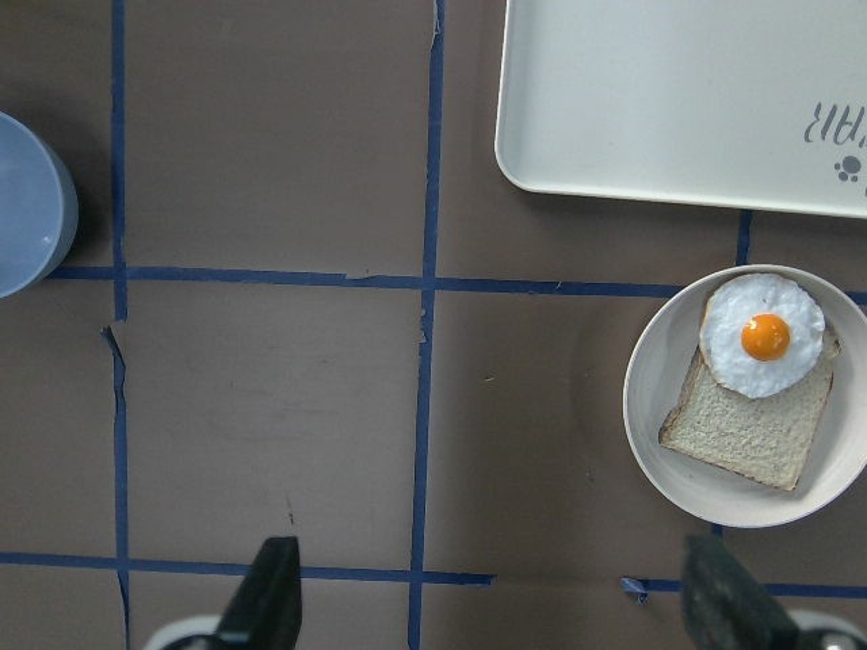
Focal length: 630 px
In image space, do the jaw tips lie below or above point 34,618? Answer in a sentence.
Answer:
In the 2D image, the jaw tips are above point 34,618.
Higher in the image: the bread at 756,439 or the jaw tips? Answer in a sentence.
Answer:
In the image, the bread at 756,439 appears higher than the jaw tips.
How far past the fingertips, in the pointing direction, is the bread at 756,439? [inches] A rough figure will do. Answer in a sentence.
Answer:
Looking down the gripper's axis, the fingertips are behind the bread at 756,439 by 12 inches.
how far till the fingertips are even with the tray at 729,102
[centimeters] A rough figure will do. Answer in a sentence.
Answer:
Only counting the approach direction, the tray at 729,102 is forward of the fingertip plane by 34 centimeters.
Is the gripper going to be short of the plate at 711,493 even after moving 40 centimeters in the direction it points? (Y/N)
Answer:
N.
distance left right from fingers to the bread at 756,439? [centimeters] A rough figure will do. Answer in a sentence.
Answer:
The lateral move that lines the hand up with the bread at 756,439 is 23 centimeters right.
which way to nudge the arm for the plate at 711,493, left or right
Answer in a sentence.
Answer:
The side of the gripper that the plate at 711,493 is on is the right.
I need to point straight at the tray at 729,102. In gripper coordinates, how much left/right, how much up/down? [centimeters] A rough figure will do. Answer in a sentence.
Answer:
The sideways and vertical offset from the gripper's axis to the tray at 729,102 is 20 centimeters right and 19 centimeters up.
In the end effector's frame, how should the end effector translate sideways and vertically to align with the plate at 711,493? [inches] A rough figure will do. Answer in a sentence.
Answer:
The in-plane displacement from the gripper axis to the plate at 711,493 amounts to 8 inches right and 4 inches down.
